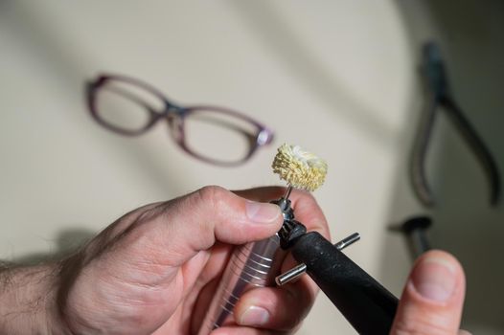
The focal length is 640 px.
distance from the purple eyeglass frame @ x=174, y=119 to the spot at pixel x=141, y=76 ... 4 centimeters.
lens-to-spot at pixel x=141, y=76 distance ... 45 centimeters.
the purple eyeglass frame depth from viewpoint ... 44 centimeters.
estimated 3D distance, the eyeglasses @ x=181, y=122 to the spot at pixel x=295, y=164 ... 17 centimeters.
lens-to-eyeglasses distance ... 44 centimeters.
